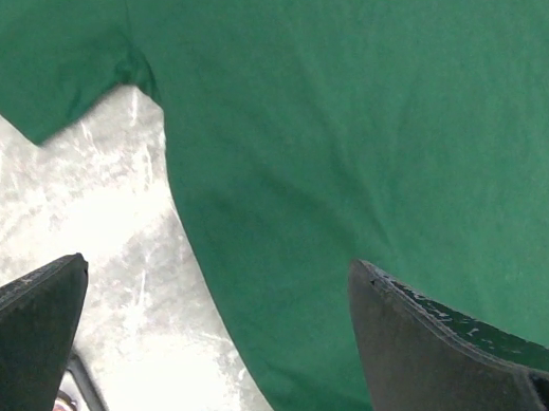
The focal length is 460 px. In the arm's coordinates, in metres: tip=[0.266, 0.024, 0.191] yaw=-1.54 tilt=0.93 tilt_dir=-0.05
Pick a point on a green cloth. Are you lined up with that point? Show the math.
Green cloth: at (423, 106)
Spot straight below the gripper: (200, 249)
Error right in the image ≈ 0.168 m
Error up in the image ≈ 0.110 m
Image right, in the arm's axes = (cos(yaw), sin(yaw)) = (cos(-1.54), sin(-1.54)) = (0.031, -1.000)
Image up, in the arm's axes = (-sin(yaw), cos(yaw)) = (1.000, 0.031)
Move = error right · image right + error up · image up = 0.168 · (0.031, -1.000) + 0.110 · (1.000, 0.031) = (0.115, -0.165) m
New position = tip + move = (0.266, 0.024) + (0.115, -0.165) = (0.381, -0.141) m
Distance to move = √(0.115² + (-0.165)²) = 0.201 m
Lined up (within 0.02 m)? 0.201 ≥ 0.02, so no
